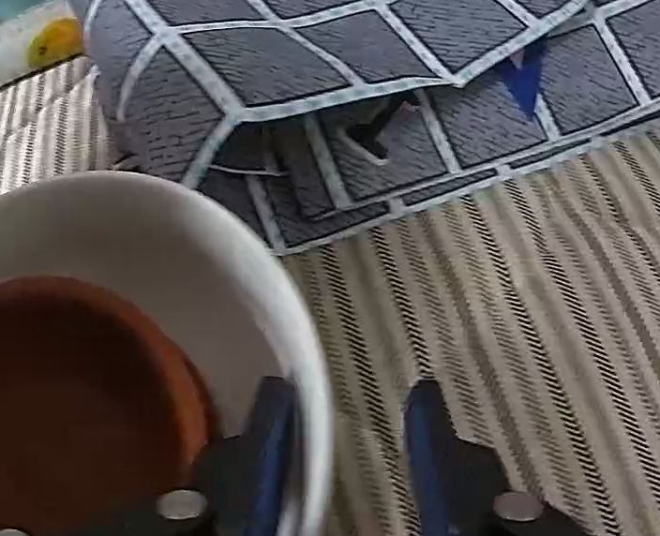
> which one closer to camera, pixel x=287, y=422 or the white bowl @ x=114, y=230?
Pixel x=287, y=422
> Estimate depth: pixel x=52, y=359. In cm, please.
11.7 centimetres
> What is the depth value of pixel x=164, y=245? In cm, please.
12.7 centimetres
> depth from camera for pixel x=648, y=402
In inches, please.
5.5 inches
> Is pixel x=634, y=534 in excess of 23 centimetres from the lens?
No
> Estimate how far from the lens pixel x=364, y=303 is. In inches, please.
6.6 inches
